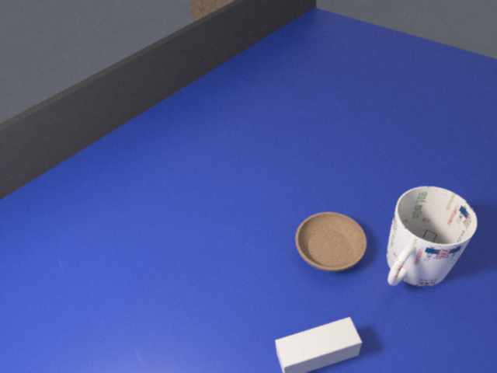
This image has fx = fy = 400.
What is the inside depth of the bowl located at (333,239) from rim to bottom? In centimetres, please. 2.0 cm
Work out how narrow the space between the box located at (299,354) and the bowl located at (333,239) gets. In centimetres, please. 7.2 cm
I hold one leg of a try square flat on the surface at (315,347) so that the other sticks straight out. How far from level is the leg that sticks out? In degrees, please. 90°
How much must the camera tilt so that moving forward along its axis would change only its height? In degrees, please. 43°
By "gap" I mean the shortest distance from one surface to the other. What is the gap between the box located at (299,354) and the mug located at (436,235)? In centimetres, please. 6.7 cm
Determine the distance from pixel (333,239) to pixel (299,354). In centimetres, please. 19.0 cm
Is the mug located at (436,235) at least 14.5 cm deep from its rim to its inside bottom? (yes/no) no
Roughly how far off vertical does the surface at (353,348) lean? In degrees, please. 1°
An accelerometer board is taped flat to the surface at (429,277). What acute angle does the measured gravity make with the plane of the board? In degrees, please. 4°
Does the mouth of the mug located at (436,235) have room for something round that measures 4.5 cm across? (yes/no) yes
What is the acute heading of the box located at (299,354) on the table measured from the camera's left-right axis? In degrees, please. 15°
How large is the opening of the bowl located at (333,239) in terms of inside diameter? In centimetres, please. 9.1 cm
